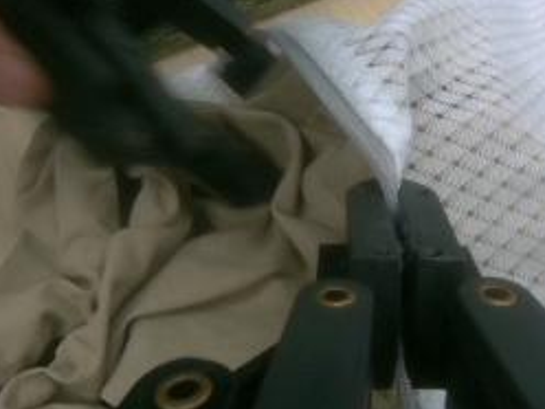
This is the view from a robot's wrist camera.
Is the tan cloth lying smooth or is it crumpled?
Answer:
The tan cloth is crumpled.
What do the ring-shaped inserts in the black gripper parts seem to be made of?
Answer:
Brass or a similar metal
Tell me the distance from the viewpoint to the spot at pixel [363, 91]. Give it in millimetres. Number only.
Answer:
126
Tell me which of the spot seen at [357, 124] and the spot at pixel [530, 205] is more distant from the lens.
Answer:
spot at pixel [530, 205]
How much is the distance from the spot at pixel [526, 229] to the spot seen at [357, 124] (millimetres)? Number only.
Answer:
92
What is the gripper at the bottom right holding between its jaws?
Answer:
The grey edge of a white mesh item
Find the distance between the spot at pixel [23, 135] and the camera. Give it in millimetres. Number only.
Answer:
267
